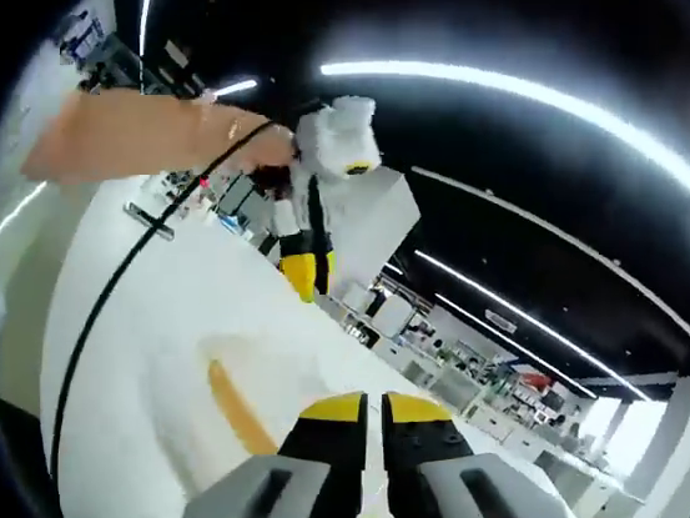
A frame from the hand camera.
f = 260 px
**Is the box @ column 272, row 375 at less than 0.51 feet from the camera?**
no

**If you measured straight from the box @ column 272, row 375 to the surface at column 502, row 363 with a ruler, what would you get? [feet]**
16.9 feet

**Does the surface at column 231, row 190 lie farther from the camera than the surface at column 589, row 261?**
yes

**the depth at the surface at column 266, row 239? [feet]**
13.3 feet

**Nearer to camera: the surface at column 552, row 431, or the surface at column 243, row 267?**
the surface at column 243, row 267

**How long would a straight line from the surface at column 231, row 190 to the surface at column 243, row 267 be? [feet]**
19.6 feet

**What's the distance to the surface at column 335, row 140 from the camera position? [feet]**
0.8 feet

**Length of the straight line joining the surface at column 552, row 431 and the surface at column 589, row 261? [feet]**
8.5 feet

